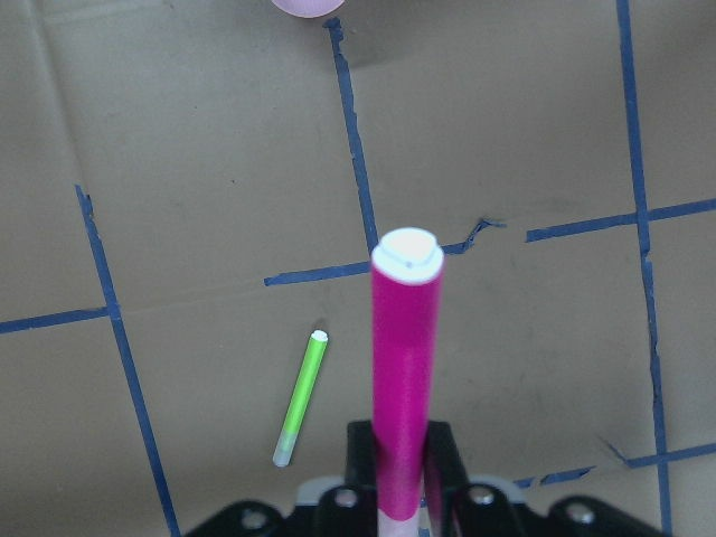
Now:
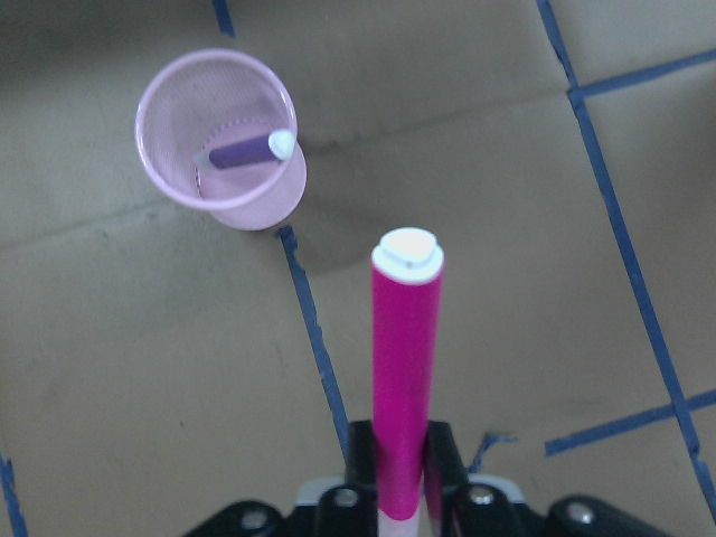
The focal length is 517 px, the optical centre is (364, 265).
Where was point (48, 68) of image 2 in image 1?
out of view
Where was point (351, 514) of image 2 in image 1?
on the gripper
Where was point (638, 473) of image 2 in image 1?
[595, 264]
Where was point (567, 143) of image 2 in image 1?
out of view
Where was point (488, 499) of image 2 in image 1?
on the gripper
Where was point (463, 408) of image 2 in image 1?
[465, 196]
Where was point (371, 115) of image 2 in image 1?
out of view
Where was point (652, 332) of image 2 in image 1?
[634, 153]
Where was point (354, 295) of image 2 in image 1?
[387, 89]
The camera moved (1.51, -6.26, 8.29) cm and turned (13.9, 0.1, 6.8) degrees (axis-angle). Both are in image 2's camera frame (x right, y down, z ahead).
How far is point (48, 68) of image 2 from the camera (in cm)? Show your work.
In image 1: out of view, so can't triangulate
Estimated depth ≈ 39.5 cm
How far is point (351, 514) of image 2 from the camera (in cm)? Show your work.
In image 1: it moves with the camera, so can't triangulate
Estimated depth ≈ 10.7 cm
